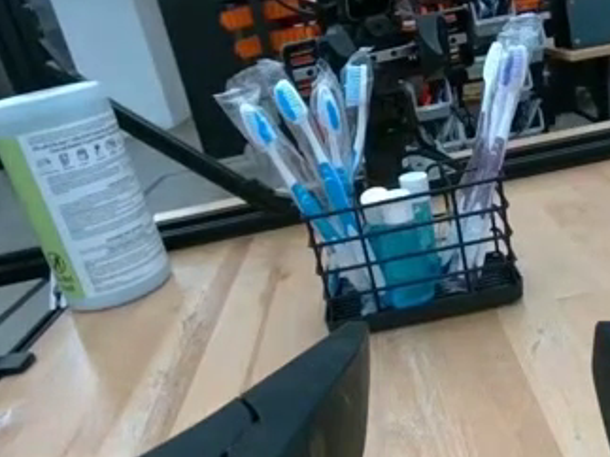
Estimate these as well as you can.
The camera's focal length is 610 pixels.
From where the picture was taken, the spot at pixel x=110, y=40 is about 531.0 centimeters away.
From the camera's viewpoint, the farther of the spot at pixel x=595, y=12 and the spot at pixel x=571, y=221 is the spot at pixel x=595, y=12.
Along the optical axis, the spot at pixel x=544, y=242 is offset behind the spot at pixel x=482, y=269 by 8.6 centimeters.
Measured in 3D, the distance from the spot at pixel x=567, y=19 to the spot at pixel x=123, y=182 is 193.0 centimeters.
